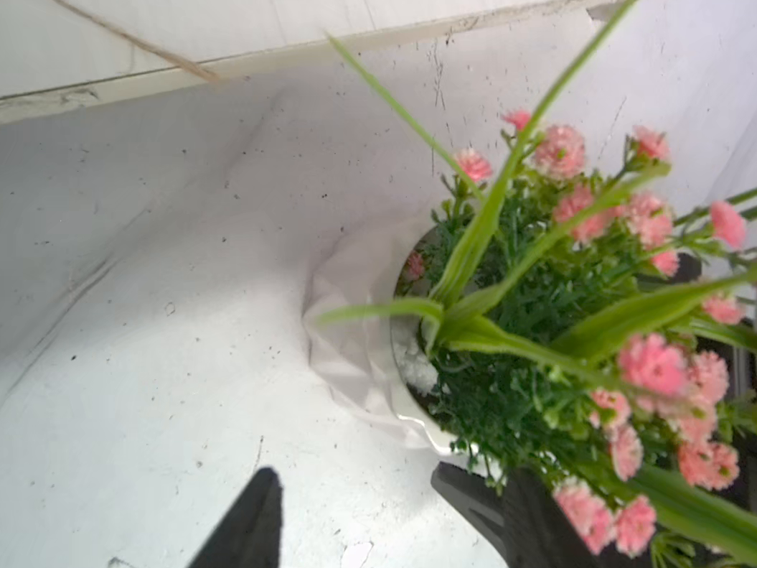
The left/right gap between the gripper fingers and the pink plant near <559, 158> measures 3.7 centimetres right.
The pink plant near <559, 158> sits 11.4 centimetres from the camera.
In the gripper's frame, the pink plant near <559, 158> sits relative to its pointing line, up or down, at 4.9 centimetres up.
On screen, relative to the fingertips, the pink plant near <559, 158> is higher.
